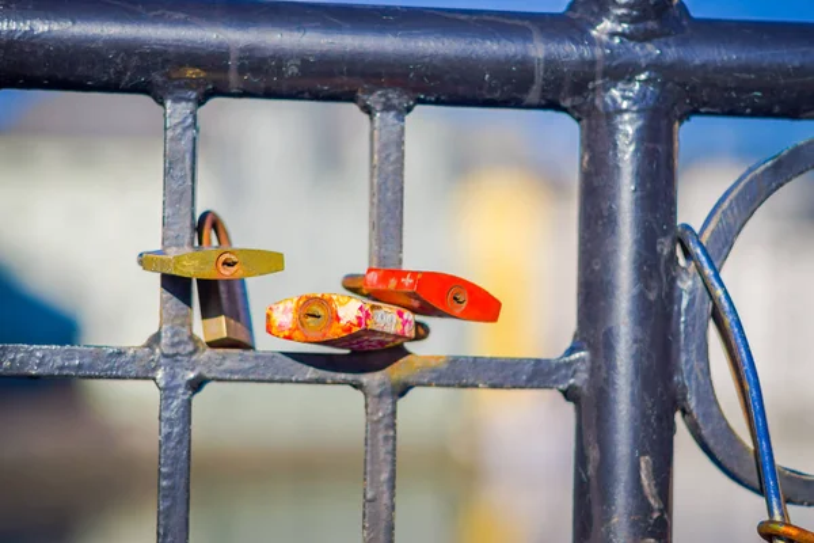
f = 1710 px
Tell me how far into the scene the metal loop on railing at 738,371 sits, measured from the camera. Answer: The camera is separated from the metal loop on railing at 738,371 by 59.0 cm.
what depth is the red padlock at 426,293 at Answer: The range from the camera to the red padlock at 426,293 is 55.9 cm.
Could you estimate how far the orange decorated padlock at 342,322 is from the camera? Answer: In this image, the depth of the orange decorated padlock at 342,322 is roughly 54.8 cm.
